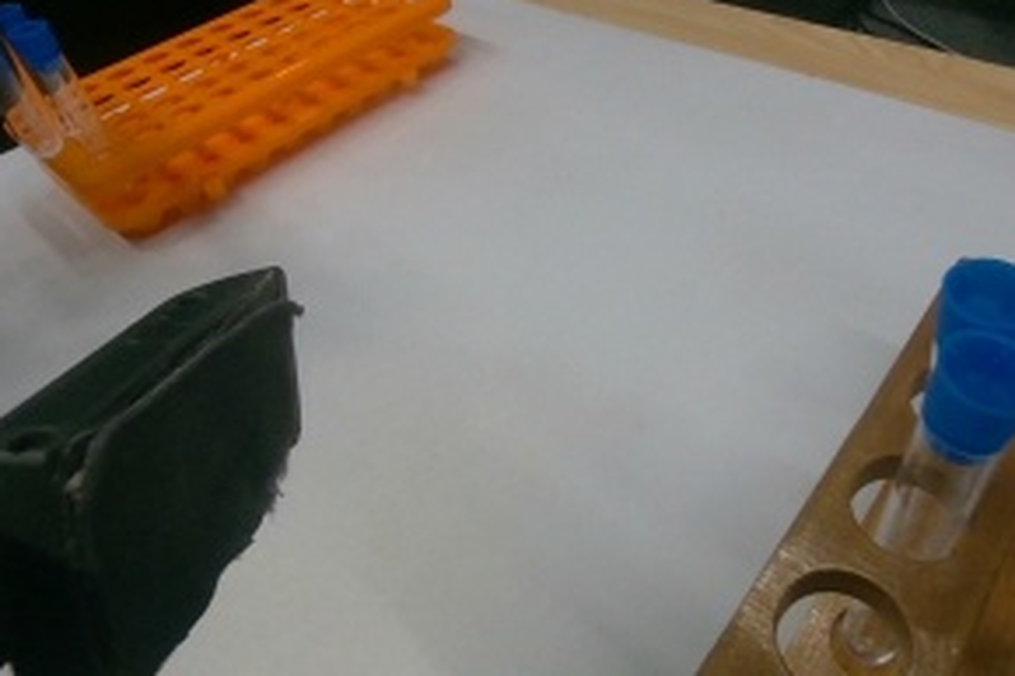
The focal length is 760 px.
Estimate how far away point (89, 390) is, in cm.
6.1
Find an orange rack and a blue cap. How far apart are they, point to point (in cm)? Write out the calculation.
Orange rack: at (239, 89), depth ≈ 41.7 cm
Blue cap: at (988, 376), depth ≈ 12.0 cm
Offset in the image plane ≈ 27.7 cm
Depth offset = 41.7 - 12.0 = 29.7 cm
Total distance = √(offset in the image plane² + depth offset²) = √(27.7² + 29.7²) = 40.6 cm
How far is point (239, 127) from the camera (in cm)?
42.1
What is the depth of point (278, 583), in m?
0.24
